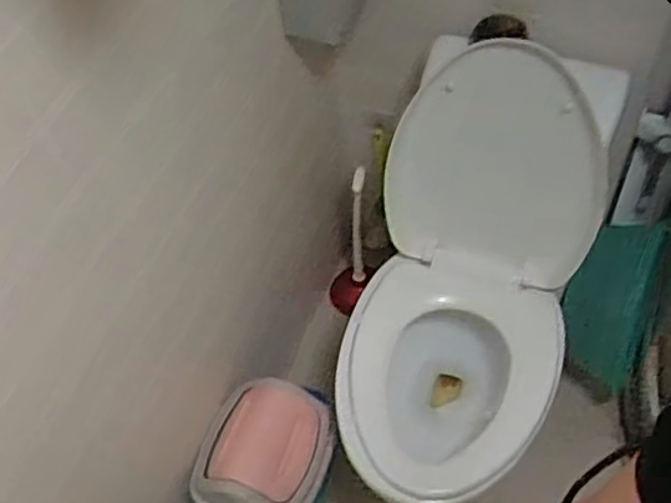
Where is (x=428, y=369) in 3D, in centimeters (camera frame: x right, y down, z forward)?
(17.8, 22.4, 141.8)

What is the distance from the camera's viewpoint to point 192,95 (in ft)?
4.703

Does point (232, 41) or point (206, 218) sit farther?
point (206, 218)

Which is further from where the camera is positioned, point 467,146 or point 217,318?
point 217,318

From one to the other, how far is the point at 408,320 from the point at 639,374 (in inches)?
18.33

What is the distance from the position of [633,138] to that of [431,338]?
52.2 centimetres

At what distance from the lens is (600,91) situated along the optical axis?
1211 mm

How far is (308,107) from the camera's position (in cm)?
145.4

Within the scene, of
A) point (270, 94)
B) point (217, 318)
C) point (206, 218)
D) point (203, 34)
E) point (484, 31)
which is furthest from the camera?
point (217, 318)

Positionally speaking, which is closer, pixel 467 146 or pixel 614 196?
pixel 467 146

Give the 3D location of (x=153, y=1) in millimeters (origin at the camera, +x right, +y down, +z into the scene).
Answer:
(-285, -391, 1172)

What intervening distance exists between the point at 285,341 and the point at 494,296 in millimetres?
578

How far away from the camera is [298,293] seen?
67.59 inches

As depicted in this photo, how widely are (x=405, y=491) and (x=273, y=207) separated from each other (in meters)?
0.675

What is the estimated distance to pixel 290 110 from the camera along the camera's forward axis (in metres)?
1.447

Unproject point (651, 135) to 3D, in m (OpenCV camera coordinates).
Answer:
(0.579, -0.213, 1.357)

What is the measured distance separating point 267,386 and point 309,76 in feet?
1.837

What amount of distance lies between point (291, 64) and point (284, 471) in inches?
27.84

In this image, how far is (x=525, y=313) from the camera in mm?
1245

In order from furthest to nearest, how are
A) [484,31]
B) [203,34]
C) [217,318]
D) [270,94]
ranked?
[217,318]
[270,94]
[203,34]
[484,31]

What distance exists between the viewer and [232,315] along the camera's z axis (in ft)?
5.569

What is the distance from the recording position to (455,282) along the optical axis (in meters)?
1.336

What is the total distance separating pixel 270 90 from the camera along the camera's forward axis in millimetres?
1381
